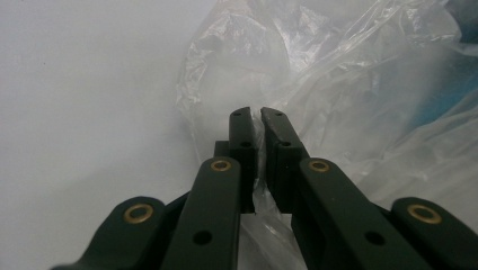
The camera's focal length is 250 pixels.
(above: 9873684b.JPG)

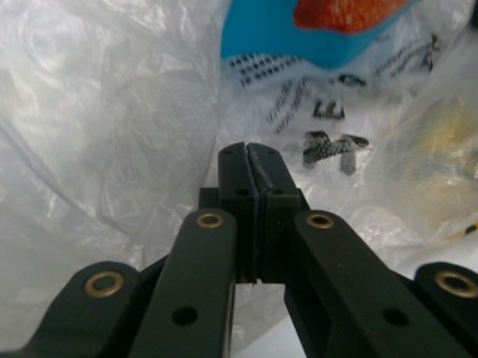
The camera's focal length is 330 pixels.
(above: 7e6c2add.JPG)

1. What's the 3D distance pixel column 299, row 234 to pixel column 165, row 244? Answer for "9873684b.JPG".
approx. 4.1 centimeters
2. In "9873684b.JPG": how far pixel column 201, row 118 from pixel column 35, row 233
approx. 7.6 centimeters
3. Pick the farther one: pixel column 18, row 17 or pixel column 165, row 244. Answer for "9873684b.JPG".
pixel column 18, row 17
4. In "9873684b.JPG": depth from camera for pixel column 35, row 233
approx. 9.1 centimeters
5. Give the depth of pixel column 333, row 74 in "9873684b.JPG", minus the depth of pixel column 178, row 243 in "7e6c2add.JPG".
7.3 centimeters
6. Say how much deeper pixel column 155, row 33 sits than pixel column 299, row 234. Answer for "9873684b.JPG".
approx. 6.0 centimeters
